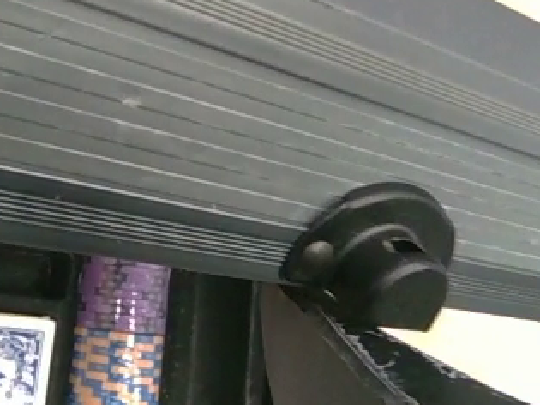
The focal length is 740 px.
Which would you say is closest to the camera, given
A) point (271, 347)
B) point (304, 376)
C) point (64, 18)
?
point (64, 18)

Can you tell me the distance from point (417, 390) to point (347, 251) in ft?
0.139

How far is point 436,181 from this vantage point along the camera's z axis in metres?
0.138

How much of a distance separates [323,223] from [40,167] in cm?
4.9

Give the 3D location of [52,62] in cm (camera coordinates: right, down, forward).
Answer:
(-2.9, -1.9, 9.6)

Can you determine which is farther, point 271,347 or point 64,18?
point 271,347

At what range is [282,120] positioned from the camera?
11.7cm

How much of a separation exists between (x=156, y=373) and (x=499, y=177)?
207 millimetres

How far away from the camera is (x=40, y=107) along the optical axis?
0.098m

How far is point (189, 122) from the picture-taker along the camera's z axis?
11.0 cm

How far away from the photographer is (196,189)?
11.5cm

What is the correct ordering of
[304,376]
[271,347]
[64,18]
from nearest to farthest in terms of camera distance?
[64,18] → [304,376] → [271,347]

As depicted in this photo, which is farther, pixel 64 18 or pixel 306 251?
pixel 306 251

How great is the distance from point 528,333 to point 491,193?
1.483 feet

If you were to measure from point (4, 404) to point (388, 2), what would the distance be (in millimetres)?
234

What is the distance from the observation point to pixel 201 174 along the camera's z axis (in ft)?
0.375

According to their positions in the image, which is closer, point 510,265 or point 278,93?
point 278,93

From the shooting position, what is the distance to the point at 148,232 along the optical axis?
114 mm

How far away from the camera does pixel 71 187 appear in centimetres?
10.5

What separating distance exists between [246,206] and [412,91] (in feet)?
0.110

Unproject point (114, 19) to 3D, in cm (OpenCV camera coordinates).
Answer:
(-2.1, -2.5, 9.8)

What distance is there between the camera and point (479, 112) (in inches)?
5.34

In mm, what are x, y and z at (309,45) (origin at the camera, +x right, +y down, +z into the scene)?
(6, -24, 114)
